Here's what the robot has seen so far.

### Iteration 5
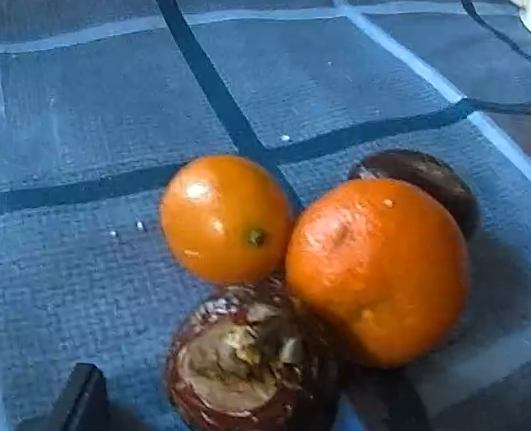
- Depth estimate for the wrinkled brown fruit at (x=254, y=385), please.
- Looks like 99 millimetres.
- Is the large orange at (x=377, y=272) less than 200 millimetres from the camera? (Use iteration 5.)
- yes

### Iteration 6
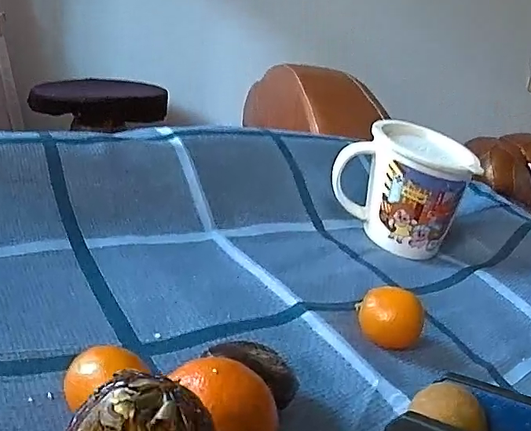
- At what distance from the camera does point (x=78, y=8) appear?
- I'd say 2239 millimetres.

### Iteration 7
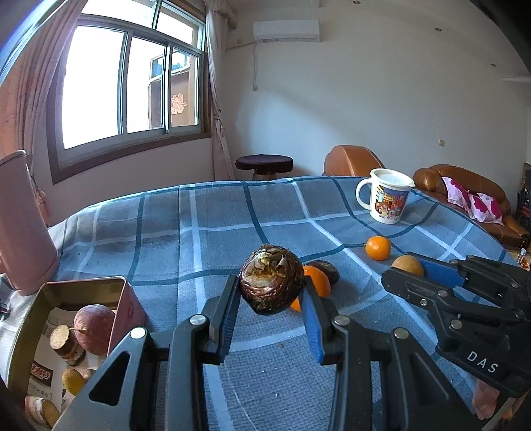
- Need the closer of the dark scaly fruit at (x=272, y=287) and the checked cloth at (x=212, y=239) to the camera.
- The dark scaly fruit, I think.
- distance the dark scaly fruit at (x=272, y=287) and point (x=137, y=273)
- Around 231 millimetres, point to point.
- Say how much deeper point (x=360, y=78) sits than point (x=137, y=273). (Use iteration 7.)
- By about 1534 millimetres.

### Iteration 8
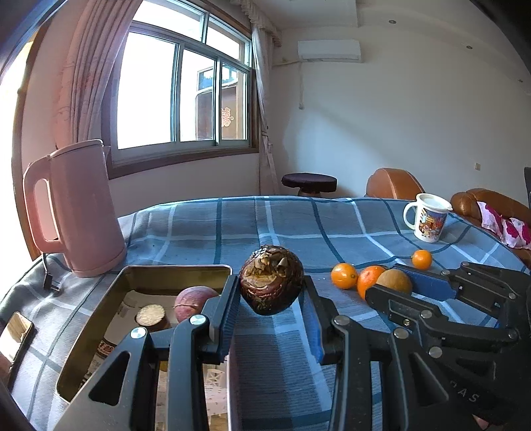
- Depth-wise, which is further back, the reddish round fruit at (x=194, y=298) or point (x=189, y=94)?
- That would be point (x=189, y=94).
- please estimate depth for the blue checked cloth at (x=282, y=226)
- It's 413 millimetres away.
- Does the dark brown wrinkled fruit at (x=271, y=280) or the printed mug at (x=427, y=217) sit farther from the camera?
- It's the printed mug.
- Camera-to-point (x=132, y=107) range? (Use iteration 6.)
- Roughly 1991 millimetres from the viewpoint.
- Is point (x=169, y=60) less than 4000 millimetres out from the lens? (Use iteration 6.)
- yes
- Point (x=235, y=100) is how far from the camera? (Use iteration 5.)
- The camera is 209 millimetres from point (x=235, y=100).
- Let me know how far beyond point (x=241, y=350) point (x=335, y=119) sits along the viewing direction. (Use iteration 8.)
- It's 2006 millimetres farther away.
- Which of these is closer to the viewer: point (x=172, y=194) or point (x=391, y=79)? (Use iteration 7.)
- Point (x=172, y=194) is nearer.
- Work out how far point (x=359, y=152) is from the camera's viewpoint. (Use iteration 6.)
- 416 millimetres, roughly.
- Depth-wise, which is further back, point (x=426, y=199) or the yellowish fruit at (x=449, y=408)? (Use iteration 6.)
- I'd go with point (x=426, y=199).
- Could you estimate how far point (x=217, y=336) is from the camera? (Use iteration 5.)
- Estimated at 102 millimetres.
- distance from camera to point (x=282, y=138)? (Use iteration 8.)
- It's roughly 2531 millimetres from the lens.
